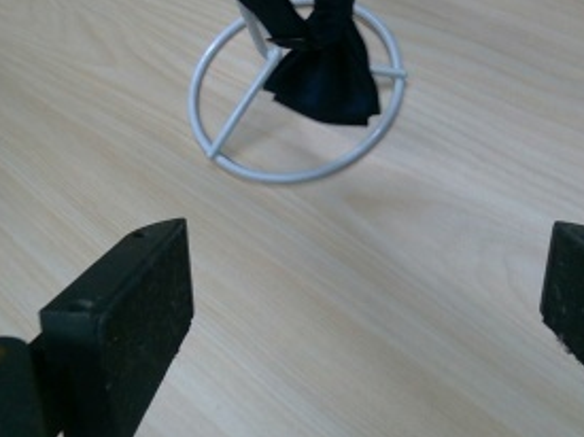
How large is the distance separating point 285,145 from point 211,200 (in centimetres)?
5.4

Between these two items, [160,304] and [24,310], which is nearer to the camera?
[160,304]

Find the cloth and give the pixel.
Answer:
(323,62)

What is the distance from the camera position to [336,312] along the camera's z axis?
0.765 ft

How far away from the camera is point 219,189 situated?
27.6 cm

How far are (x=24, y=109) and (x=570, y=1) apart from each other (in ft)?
1.22

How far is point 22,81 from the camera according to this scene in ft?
1.16

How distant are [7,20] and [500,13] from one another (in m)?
0.38

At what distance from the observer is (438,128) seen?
25.6 cm

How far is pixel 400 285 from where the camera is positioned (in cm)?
23.0

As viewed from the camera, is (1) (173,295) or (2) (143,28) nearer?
(1) (173,295)

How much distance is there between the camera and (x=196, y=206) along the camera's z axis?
0.28 m

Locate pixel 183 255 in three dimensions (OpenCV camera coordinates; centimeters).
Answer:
(-2.2, 0.8, 9.5)

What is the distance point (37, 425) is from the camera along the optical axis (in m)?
0.05

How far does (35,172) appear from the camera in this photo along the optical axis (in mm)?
319

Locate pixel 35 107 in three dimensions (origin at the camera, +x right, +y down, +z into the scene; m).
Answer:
(-0.182, -0.080, 0.342)

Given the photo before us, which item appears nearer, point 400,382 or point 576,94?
point 400,382

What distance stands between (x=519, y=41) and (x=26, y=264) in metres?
0.33
